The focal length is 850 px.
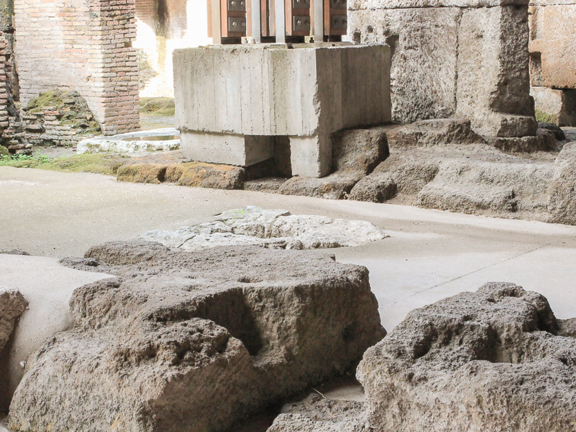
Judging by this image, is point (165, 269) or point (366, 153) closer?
point (165, 269)

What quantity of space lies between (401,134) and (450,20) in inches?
56.3

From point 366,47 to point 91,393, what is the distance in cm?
543

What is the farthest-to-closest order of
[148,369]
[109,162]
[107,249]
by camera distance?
[109,162], [107,249], [148,369]

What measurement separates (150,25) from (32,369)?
18435 mm

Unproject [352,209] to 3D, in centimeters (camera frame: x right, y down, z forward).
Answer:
(51, -5, 674)

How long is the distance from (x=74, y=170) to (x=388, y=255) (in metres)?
4.94

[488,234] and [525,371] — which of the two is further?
[488,234]

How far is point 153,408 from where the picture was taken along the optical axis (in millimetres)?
2690

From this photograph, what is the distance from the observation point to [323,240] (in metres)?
5.62

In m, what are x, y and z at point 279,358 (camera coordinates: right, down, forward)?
(-0.03, 0.54, 3.18)

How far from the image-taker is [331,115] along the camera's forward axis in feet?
24.3

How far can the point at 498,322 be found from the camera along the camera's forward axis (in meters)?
2.88

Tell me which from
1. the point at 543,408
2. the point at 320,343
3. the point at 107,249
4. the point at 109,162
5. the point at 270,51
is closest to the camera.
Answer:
the point at 543,408

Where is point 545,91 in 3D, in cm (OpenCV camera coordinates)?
(329, -159, 1098)

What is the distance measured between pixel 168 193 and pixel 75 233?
1581mm

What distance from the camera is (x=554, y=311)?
13.4 feet

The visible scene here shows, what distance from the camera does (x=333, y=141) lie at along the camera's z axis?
7540mm

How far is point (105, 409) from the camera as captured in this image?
111 inches

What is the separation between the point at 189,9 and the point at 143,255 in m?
16.4

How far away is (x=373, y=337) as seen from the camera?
356 cm

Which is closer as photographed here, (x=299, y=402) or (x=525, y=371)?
(x=525, y=371)

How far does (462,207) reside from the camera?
659 centimetres
